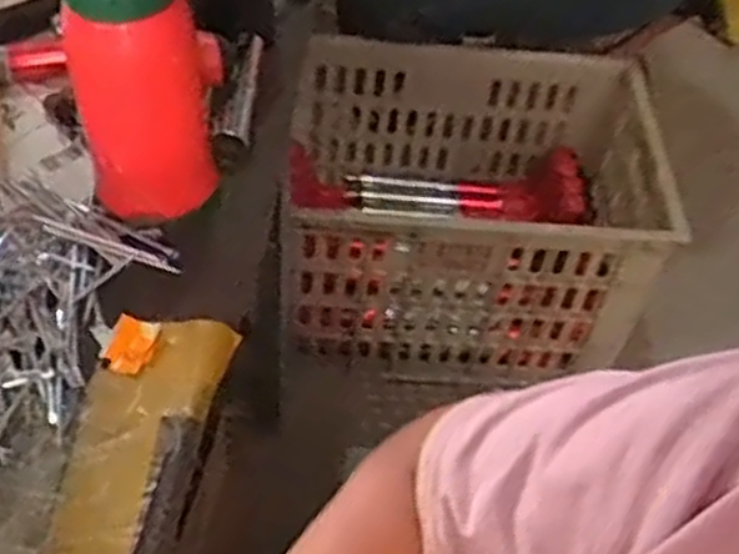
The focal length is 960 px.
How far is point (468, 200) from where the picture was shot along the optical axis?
4.878 feet

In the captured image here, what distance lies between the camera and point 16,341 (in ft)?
1.861

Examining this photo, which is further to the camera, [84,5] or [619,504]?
[84,5]

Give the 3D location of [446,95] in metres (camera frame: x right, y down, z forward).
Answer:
(0.110, -0.261, 1.388)

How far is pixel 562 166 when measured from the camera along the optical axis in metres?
1.418

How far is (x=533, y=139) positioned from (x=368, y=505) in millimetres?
1106

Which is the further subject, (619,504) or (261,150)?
(261,150)

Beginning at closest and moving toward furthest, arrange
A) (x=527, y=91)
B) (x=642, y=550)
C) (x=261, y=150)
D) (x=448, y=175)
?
1. (x=642, y=550)
2. (x=261, y=150)
3. (x=527, y=91)
4. (x=448, y=175)

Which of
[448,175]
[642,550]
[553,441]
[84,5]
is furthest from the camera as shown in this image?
[448,175]

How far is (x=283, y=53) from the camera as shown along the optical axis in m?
0.831

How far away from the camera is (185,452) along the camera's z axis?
54.7 cm

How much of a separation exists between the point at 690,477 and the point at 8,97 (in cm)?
63.4

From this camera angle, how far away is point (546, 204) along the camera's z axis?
146.0 centimetres

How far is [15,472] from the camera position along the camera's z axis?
20.85 inches

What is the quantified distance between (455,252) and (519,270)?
8.8 cm

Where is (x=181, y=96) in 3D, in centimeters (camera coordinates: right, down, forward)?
(-11.6, -11.1, 59.2)

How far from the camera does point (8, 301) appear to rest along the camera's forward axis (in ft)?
1.899

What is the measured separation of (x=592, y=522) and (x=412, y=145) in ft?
3.910

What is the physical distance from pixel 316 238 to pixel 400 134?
0.403 metres

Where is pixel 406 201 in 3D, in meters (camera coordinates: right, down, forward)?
(0.057, -0.116, 1.487)

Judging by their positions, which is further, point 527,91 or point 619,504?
point 527,91

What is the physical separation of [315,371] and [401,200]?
36.2cm

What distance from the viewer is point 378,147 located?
4.923ft
